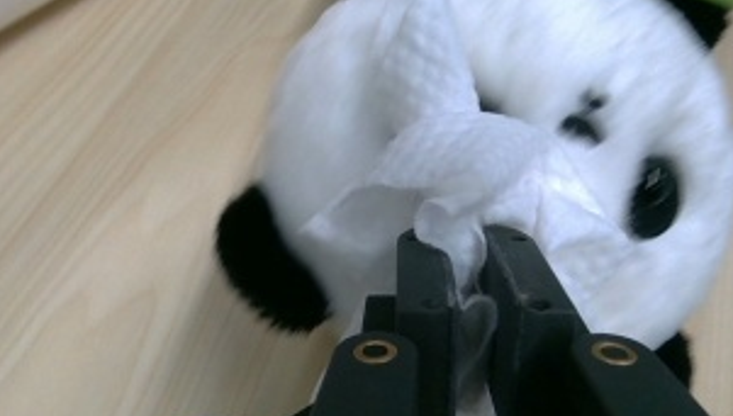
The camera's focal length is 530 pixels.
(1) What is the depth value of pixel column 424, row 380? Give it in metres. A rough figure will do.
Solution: About 0.08 metres
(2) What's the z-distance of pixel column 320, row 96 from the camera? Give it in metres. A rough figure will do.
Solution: About 0.12 metres
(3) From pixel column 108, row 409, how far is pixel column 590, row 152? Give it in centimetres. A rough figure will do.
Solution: About 16 centimetres
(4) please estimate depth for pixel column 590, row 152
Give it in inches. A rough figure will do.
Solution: About 5 inches
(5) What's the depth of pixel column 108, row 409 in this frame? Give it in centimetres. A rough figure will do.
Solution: About 17 centimetres
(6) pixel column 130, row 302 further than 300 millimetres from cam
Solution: No
